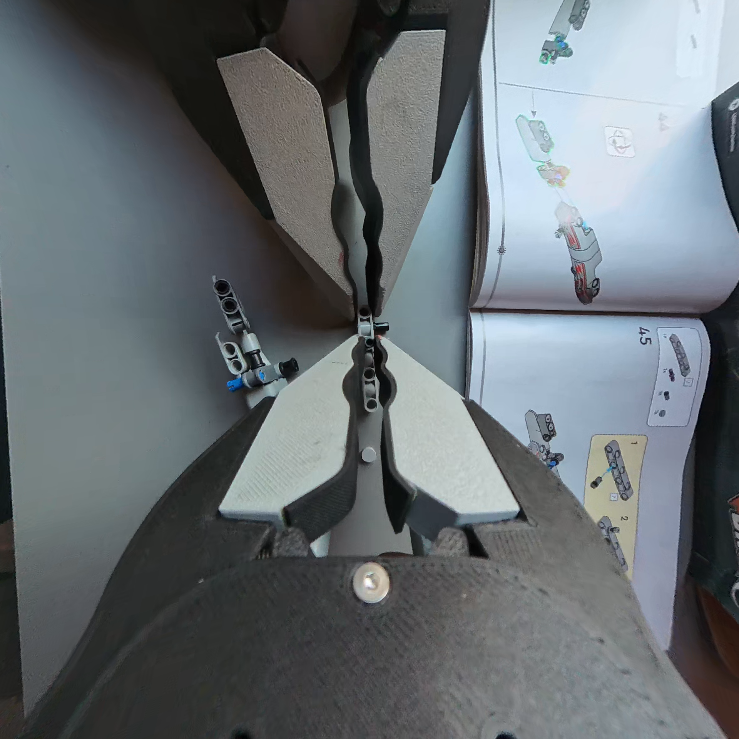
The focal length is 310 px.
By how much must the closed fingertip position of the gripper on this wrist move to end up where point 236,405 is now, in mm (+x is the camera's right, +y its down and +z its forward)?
(-71, 33, 13)

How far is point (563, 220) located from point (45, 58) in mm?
263

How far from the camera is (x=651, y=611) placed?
18.1cm

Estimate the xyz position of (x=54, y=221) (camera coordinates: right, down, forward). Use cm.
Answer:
(-15.9, -7.5, 15.6)

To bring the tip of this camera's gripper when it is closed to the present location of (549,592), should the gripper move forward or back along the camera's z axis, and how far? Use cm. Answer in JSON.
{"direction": "back", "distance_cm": 10.4}

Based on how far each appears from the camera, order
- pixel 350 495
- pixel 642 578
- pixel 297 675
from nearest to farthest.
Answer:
pixel 297 675 < pixel 350 495 < pixel 642 578

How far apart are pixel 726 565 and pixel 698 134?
8.85 inches

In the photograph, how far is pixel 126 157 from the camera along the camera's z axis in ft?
0.51

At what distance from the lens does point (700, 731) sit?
4.0 cm

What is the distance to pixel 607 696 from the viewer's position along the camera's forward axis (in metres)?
0.04

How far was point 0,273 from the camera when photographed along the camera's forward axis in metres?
0.16

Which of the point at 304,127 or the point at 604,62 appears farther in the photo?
the point at 604,62

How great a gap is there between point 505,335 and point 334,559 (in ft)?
0.47

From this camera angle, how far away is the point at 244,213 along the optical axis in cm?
16.0

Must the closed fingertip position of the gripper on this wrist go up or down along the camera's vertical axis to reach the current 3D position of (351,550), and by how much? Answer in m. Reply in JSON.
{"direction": "down", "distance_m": 0.115}

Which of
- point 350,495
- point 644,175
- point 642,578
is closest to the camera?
point 350,495

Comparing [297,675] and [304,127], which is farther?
[304,127]

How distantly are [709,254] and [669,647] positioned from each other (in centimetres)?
22.3

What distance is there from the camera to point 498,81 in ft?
0.50

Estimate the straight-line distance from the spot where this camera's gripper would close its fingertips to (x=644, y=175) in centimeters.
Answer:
16.1

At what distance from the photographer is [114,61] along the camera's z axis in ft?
0.50

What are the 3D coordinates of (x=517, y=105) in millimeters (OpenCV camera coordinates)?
(72, -129, 151)

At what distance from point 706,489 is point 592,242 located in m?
0.15

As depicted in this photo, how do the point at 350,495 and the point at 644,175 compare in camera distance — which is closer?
the point at 350,495

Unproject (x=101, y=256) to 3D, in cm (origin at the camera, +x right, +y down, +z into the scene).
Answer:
(-13.7, -5.8, 15.9)

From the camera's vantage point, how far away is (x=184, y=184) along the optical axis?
15.8 centimetres

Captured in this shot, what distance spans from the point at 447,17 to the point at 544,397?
157mm
